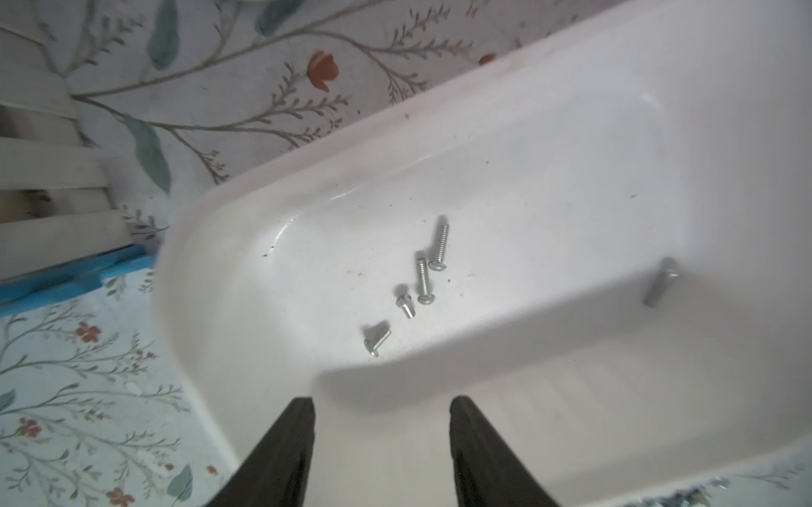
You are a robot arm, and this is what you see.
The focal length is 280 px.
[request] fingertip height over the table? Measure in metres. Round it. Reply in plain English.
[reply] To bring its tips level with the table, the hand must descend 0.07m.
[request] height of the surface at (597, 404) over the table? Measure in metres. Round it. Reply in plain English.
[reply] The surface at (597, 404) is 0.02m above the table.
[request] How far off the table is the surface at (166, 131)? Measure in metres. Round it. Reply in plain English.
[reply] Measured up from the table, the surface at (166, 131) is at 0.00m.
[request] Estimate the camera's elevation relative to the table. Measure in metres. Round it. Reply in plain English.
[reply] The lens's height over the table is 0.15m.
